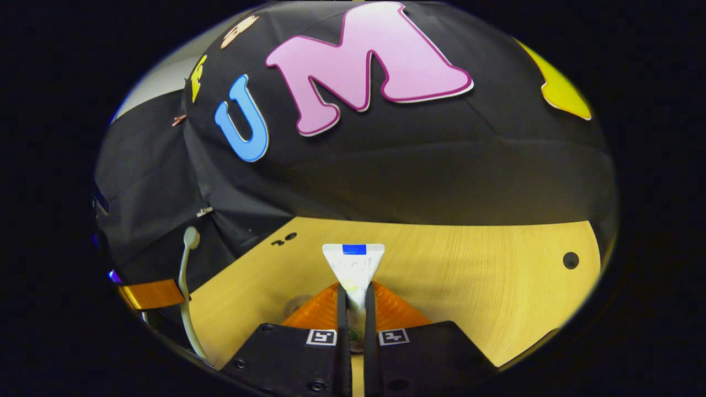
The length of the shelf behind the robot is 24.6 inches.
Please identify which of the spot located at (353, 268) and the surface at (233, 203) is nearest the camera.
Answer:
The spot located at (353, 268) is nearer the lens.
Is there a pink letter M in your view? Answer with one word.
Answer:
Yes
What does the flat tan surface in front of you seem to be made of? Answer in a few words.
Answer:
Wood or wood laminate
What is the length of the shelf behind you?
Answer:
The shelf behind me is 24.6 inches long.
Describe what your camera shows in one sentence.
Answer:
A gripper holds a white, flared object with a blue patch over a wood-grain table, with a black cloth backdrop decorated with colorful letters behind it.
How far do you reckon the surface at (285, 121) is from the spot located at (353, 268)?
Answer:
About 0.432 m apart.
